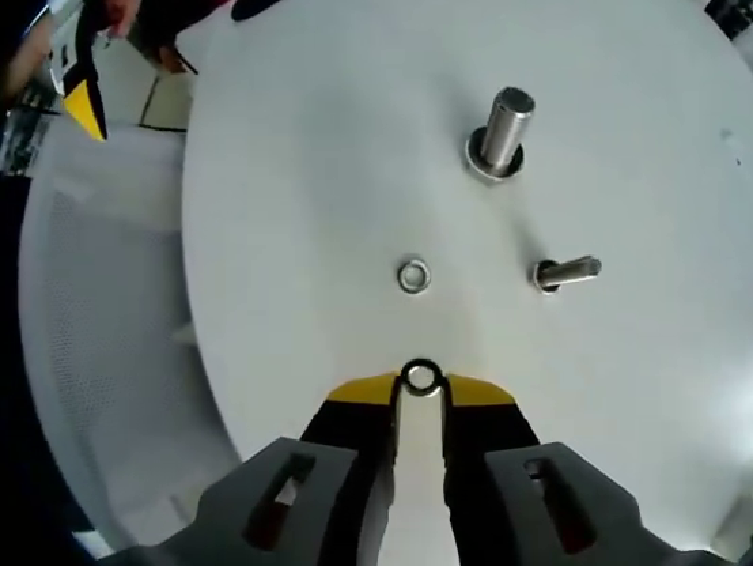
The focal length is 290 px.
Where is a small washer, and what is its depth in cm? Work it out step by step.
Pixel: (413, 275)
Endpoints: (399, 283), (429, 268)
Size in pixels = √((429 - 399)² + (283 - 268)²) = 34 px
Real size ≈ 1.9 cm
Depth = focal length · real size / size in pixels = 290 · 1.9 / 34 = 16.2 cm
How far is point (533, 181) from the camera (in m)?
0.165
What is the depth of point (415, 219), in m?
0.167
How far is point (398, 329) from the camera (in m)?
0.157
